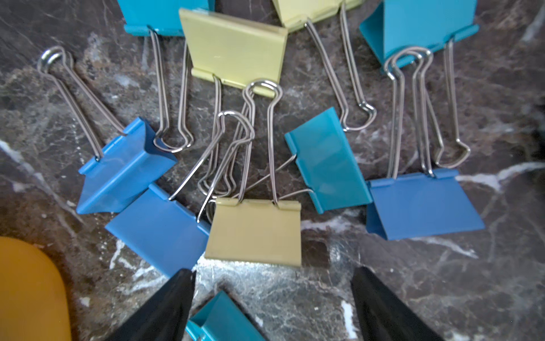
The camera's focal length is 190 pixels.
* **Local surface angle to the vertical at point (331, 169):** 50°
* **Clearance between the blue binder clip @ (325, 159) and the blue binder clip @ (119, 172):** 0.067 meters
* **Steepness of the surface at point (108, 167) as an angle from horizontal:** 40°
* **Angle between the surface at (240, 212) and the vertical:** 54°
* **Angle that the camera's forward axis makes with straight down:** 4°
